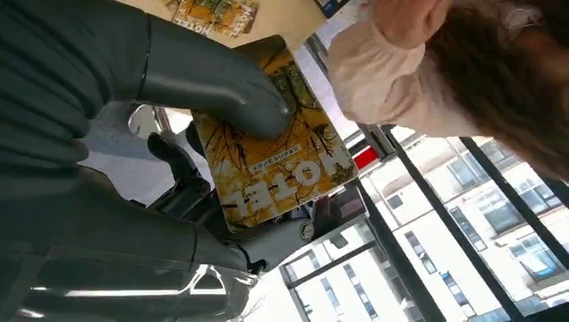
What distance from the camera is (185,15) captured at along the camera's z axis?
0.395 metres

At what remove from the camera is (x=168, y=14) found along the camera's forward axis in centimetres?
38.3

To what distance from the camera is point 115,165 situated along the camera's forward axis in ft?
5.604

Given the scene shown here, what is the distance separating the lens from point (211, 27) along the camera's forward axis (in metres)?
0.430

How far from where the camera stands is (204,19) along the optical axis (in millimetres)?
414

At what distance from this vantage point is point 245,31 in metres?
0.465

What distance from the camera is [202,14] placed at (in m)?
0.405

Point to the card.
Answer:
(275, 162)

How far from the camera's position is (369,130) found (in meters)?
0.999
